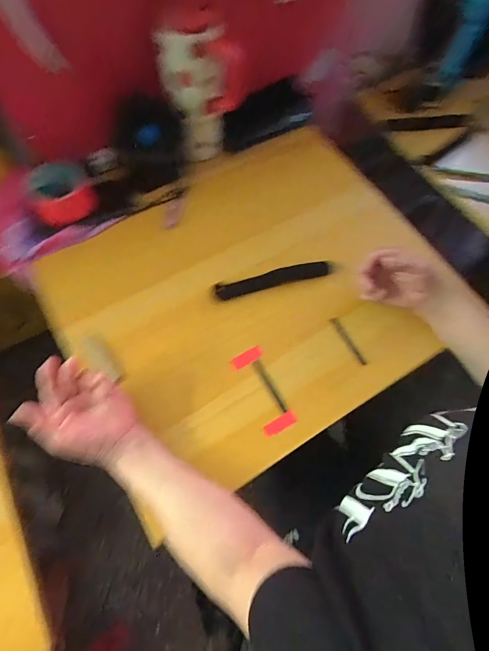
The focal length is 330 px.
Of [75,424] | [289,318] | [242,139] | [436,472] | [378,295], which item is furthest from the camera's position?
[242,139]

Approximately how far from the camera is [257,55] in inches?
32.91

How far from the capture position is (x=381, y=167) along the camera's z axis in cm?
111.3

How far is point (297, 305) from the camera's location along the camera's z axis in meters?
0.520

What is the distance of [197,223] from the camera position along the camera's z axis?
583mm

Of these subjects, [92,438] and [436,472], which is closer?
[436,472]

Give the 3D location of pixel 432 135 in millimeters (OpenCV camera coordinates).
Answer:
(447, -452, 775)

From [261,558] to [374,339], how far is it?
1.080 ft

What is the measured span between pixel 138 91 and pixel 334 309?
1.591 feet

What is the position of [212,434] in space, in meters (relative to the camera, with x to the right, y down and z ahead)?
(-0.044, 0.147, 0.440)

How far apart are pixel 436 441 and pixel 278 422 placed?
0.194 m

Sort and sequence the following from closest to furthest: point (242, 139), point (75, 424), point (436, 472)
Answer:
point (436, 472) < point (75, 424) < point (242, 139)

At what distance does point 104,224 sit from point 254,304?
0.975 feet

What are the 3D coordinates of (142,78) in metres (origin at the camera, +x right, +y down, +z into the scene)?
(-0.161, -0.391, 0.516)

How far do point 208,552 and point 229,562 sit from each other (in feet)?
0.081

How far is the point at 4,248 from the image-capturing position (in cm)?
56.0

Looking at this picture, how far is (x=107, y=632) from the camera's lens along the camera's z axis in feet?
2.604

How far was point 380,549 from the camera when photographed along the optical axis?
26.8 cm

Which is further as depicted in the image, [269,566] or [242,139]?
[242,139]

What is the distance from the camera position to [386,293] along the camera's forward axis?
18.15 inches

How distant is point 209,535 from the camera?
1.177 ft

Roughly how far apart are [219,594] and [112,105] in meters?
0.741

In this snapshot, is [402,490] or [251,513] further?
[251,513]
